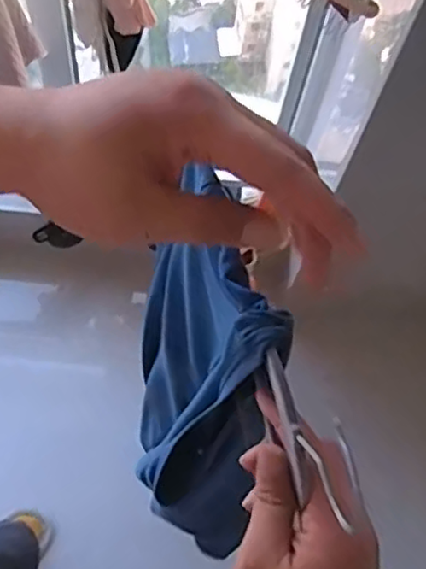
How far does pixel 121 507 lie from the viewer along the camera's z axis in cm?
178.5

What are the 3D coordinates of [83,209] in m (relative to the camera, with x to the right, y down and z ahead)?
(-0.057, -0.033, 0.280)

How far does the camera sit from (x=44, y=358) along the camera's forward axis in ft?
7.287

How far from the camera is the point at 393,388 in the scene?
1.932 metres

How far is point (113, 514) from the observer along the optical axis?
1.773m

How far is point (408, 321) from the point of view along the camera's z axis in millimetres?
1791

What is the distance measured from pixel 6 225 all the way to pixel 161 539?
907 millimetres

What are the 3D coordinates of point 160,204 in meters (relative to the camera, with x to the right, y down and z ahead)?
(-0.023, -0.036, 0.286)

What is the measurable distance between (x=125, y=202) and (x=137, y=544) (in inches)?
63.28

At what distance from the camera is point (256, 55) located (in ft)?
3.700

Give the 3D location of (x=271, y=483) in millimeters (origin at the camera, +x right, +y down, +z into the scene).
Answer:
(32, 112, 378)

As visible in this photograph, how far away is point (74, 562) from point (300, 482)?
1514 mm

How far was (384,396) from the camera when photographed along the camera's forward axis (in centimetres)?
194.0

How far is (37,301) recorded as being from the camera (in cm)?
230.4

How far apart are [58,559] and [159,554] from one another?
10.44 inches

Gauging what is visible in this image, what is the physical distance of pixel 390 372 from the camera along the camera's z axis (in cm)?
189.4

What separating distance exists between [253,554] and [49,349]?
1988 millimetres
